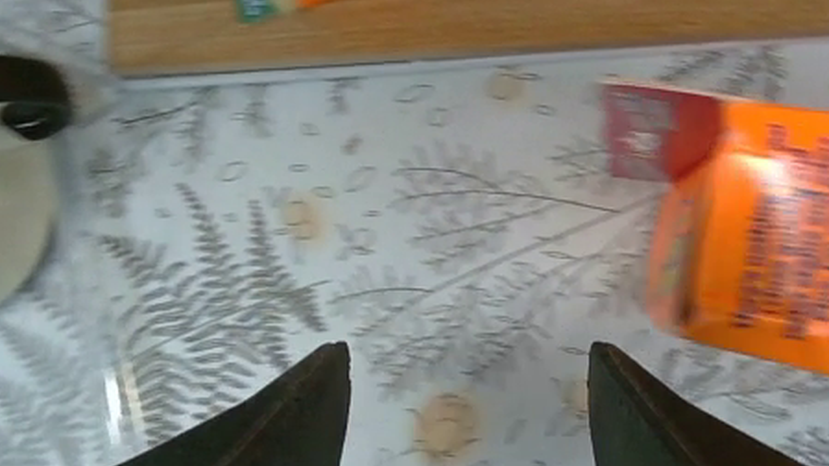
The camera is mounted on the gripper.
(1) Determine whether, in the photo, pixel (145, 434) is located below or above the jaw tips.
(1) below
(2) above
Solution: 1
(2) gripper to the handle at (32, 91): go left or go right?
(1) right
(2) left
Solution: 2
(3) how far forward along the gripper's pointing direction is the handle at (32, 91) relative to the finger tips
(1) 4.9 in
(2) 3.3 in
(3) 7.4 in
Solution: 2
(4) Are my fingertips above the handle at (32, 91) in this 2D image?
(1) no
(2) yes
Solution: 1
